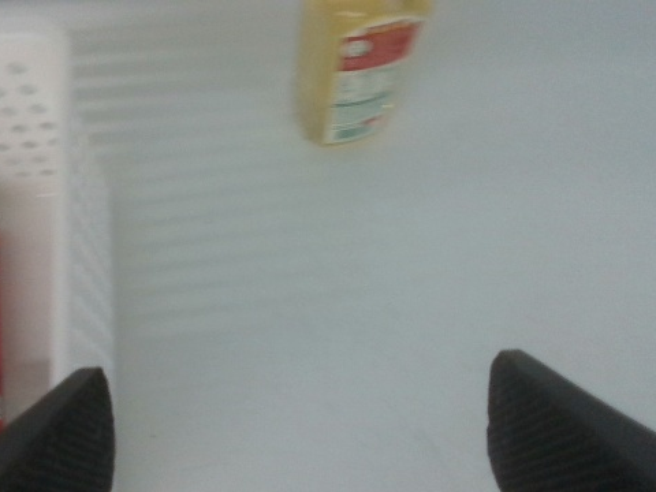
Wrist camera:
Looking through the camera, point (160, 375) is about 37.1 cm away.
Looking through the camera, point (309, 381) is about 37.6 cm away.
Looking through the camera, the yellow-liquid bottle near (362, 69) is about 34.6 cm away.
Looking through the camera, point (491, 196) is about 43.3 cm away.
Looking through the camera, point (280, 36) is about 47.8 cm away.
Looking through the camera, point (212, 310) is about 38.9 cm away.
